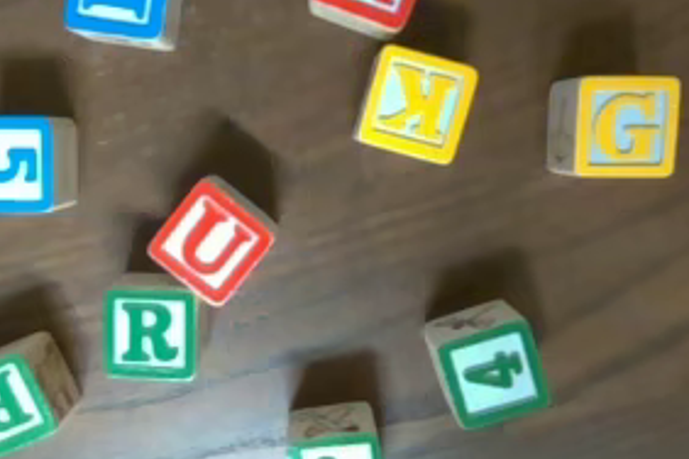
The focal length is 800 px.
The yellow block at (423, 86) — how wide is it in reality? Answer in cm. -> Around 3.1 cm, I'd say.
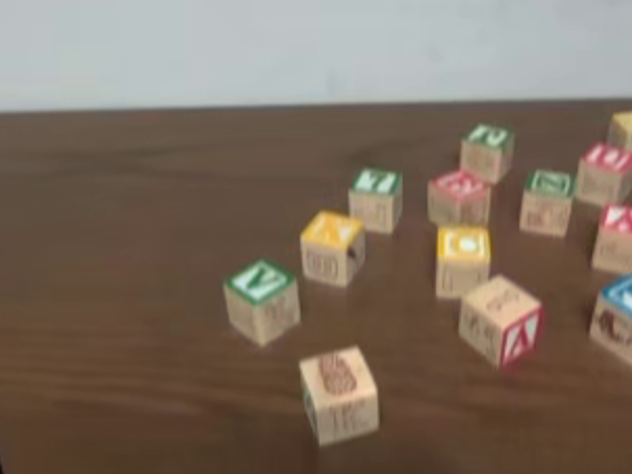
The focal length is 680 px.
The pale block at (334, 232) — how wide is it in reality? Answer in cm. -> Around 3.8 cm, I'd say.
